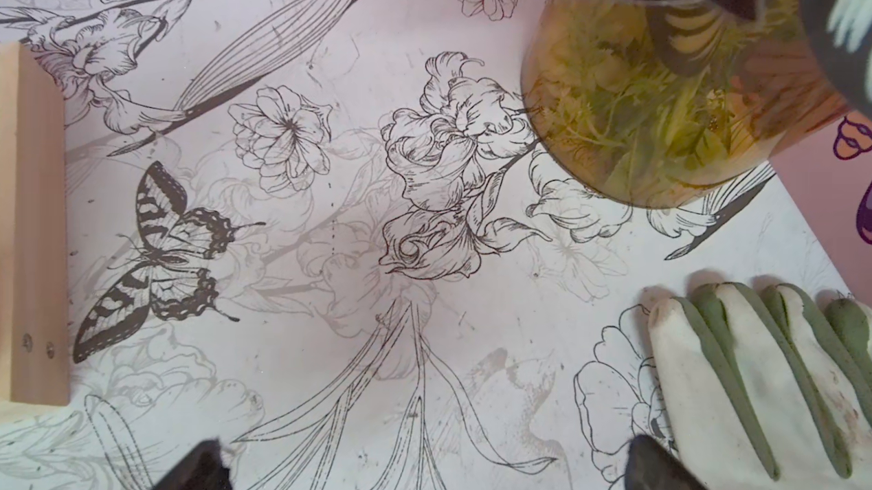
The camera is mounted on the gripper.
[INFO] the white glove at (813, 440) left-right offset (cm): right by 18
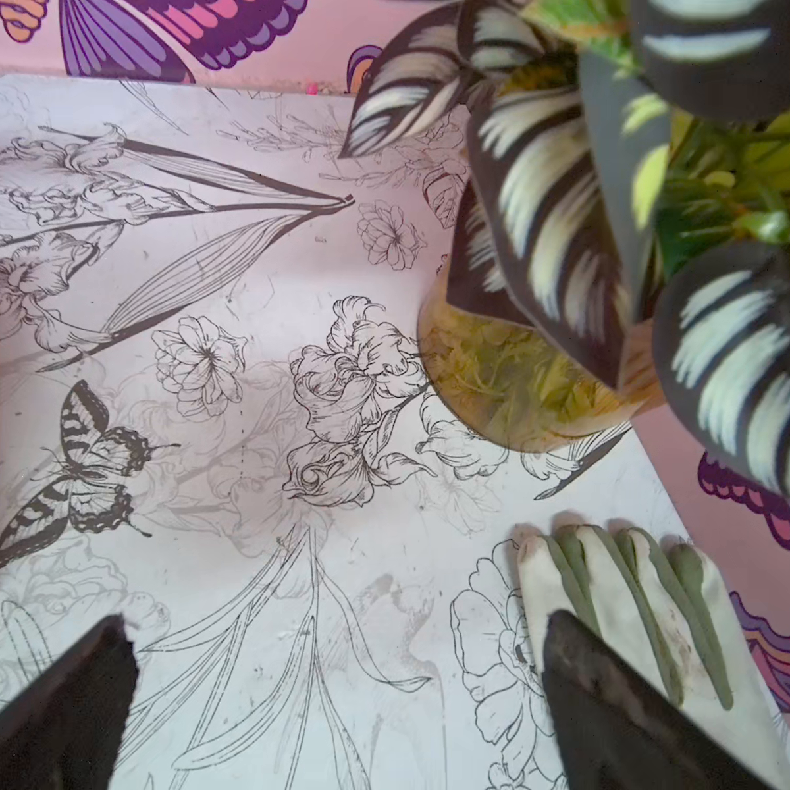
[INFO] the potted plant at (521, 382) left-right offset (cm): right by 11
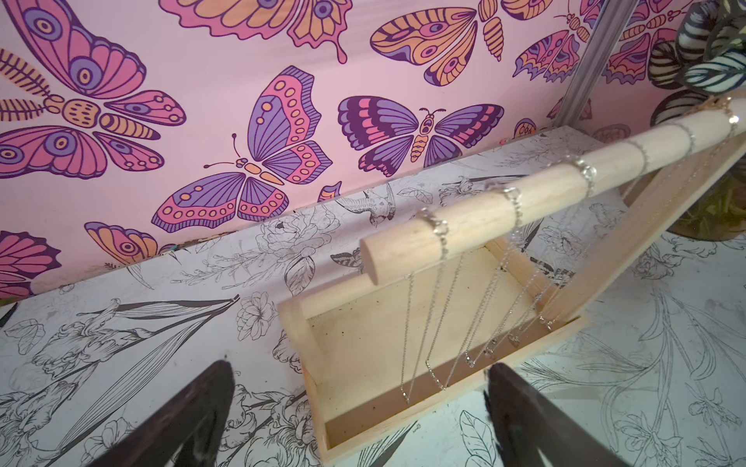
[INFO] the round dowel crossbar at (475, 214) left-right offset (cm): right by 4
